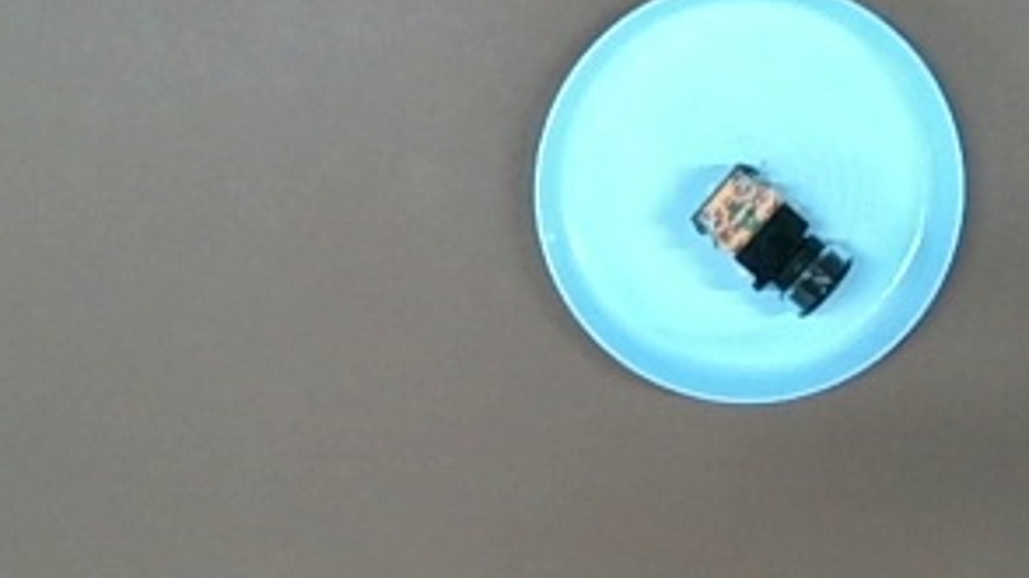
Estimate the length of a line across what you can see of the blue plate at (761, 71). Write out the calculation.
True size ≈ 18.6 cm
Edges: (537, 189), (964, 189)
Size in the image = 964 − 537 = 427 px
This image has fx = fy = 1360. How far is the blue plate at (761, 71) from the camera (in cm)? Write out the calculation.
Depth = focal length × true size ÷ size in the image = 1360 × 18.6 ÷ 427 = 59.2 cm
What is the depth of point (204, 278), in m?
0.621
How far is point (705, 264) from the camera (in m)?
0.605
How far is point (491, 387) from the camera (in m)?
0.623
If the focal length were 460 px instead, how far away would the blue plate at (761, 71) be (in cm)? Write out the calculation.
Depth = focal length × true size ÷ size in the image = 460 × 18.6 ÷ 427 = 20.0 cm
